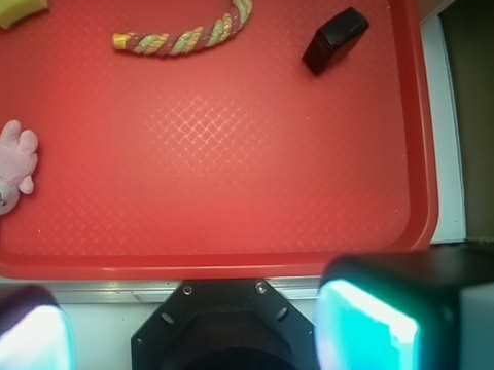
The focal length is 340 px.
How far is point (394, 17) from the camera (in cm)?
31.3
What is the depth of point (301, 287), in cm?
29.2
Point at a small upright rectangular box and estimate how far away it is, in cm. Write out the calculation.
Position in the image: (336, 40)
Edges: (307, 66), (360, 14)
Size in the image = √((360 - 307)² + (66 - 14)²) = 74 px
Real size ≈ 5.8 cm
Depth = focal length × real size / size in the image = 340 × 5.8 / 74 = 26.6 cm
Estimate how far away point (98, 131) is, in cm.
30.0
